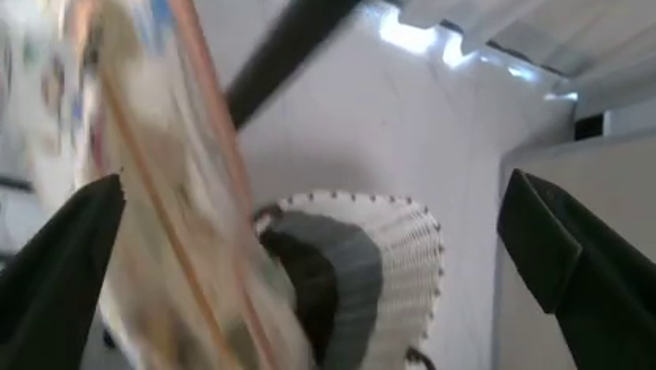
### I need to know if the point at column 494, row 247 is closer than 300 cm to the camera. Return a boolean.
True

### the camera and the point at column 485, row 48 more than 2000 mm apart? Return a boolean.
False

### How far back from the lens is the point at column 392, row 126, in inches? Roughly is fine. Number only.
53

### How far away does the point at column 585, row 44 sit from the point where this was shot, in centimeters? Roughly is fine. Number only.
148

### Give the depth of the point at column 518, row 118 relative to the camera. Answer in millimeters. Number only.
1537

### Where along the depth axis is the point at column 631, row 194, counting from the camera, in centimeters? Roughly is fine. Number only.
119

